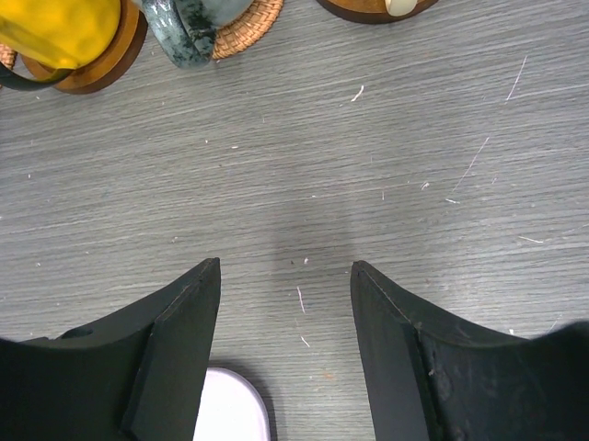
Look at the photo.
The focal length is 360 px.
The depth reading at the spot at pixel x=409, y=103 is 22.4 cm.
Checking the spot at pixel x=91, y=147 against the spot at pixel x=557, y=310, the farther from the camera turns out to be the spot at pixel x=91, y=147.
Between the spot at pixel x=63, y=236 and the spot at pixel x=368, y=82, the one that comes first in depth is the spot at pixel x=368, y=82.
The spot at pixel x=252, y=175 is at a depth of 24.3 cm.
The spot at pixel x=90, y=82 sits 26.3 cm from the camera.
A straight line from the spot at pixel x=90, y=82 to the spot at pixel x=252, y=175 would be 14.2 cm long.
